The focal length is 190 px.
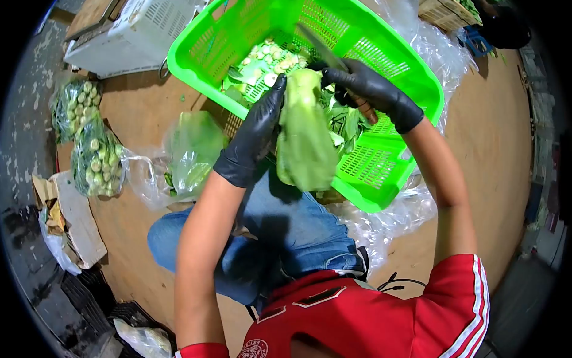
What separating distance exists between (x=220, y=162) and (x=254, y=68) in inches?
23.39

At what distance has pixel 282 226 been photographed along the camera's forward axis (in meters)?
0.434

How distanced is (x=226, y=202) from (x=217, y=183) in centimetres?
2.8

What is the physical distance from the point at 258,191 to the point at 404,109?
1.085ft

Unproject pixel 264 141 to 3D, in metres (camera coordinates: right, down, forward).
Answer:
(-0.028, -0.048, 0.238)

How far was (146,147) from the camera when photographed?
0.669 m

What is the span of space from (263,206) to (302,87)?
0.269m

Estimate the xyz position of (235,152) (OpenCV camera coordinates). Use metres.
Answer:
(-0.062, -0.034, 0.228)

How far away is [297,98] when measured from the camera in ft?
0.810

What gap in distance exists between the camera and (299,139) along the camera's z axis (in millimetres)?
240

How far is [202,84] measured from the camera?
33.7cm

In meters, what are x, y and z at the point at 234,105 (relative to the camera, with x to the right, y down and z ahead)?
(-0.104, -0.147, 0.351)

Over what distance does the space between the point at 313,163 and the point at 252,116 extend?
0.097 meters

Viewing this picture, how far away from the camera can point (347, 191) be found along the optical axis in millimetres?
414

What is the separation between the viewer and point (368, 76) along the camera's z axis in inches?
8.39

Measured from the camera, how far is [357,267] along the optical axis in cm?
39.7

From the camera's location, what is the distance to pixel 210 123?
2.064 ft

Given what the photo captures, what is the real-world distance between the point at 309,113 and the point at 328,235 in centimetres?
31.7
